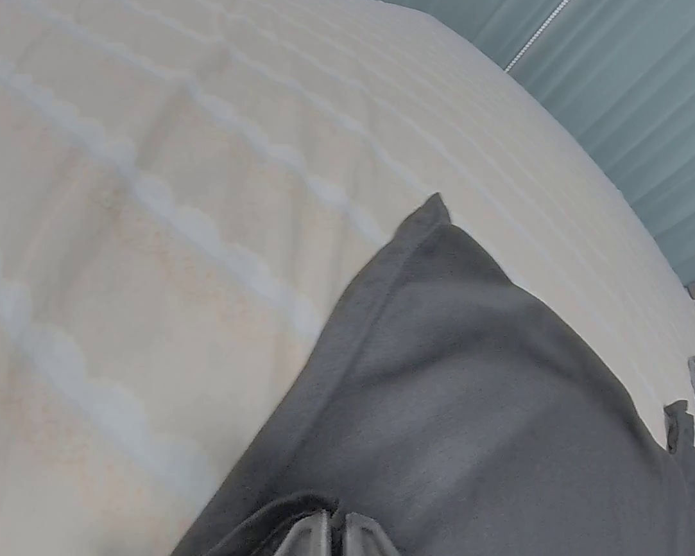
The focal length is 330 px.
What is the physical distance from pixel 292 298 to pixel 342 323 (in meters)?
0.024

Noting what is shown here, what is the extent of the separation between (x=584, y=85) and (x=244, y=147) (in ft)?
5.210

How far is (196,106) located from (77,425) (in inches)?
7.15

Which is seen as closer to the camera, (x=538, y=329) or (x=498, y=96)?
(x=538, y=329)

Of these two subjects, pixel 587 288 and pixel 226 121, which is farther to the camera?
pixel 587 288

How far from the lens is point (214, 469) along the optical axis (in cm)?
9.0

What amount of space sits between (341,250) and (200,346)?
8.5cm

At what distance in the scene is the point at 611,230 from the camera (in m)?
0.528

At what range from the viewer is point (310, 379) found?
0.375 ft

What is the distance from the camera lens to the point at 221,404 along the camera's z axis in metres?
0.103

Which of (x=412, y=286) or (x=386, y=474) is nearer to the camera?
(x=386, y=474)

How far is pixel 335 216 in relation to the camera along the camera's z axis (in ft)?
0.596

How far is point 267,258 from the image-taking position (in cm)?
14.6

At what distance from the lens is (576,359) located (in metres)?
0.204

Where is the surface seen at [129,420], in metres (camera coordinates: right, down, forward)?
(-0.070, 0.042, 0.087)

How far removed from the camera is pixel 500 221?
27.9 cm

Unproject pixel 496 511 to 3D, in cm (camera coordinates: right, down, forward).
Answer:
(6.9, 10.1, 11.8)

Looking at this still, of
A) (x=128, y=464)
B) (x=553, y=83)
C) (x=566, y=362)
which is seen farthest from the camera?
(x=553, y=83)

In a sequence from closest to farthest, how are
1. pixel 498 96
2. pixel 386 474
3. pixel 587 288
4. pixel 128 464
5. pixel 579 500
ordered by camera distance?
pixel 128 464
pixel 386 474
pixel 579 500
pixel 587 288
pixel 498 96

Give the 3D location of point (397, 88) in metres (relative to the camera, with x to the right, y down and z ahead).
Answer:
(0.053, -0.205, 0.344)

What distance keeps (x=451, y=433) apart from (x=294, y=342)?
3.09 inches

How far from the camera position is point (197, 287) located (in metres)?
0.124

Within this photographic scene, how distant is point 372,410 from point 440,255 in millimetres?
99
